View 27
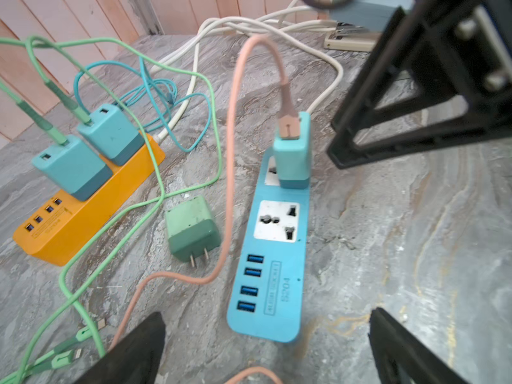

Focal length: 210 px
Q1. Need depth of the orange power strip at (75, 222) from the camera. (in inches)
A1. Close to 8.5 in.

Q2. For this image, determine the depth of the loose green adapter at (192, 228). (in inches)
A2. That's 7.3 in.

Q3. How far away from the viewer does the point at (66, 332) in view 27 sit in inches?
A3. I'd say 7.3 in.

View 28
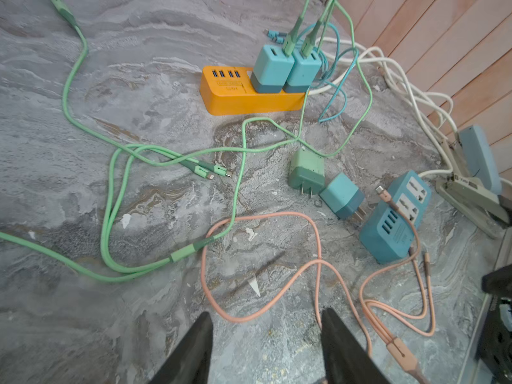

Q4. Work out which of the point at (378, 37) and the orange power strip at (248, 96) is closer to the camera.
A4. The closer one is the orange power strip at (248, 96).

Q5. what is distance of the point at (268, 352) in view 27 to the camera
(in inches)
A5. The camera is 5.9 in from the point at (268, 352) in view 27.

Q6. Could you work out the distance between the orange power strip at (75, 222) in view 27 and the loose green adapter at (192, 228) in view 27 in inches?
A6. My estimate is 4.8 in.

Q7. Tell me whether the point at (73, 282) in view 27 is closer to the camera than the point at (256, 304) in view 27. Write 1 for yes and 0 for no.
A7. 0

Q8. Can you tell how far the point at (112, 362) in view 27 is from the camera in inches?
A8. Looks like 2.6 in.

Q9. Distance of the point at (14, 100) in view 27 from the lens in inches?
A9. Roughly 6.9 in.

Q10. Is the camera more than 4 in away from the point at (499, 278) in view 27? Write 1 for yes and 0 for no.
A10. 1

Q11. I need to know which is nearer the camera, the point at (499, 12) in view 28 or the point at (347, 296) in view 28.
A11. The point at (347, 296) in view 28 is closer to the camera.

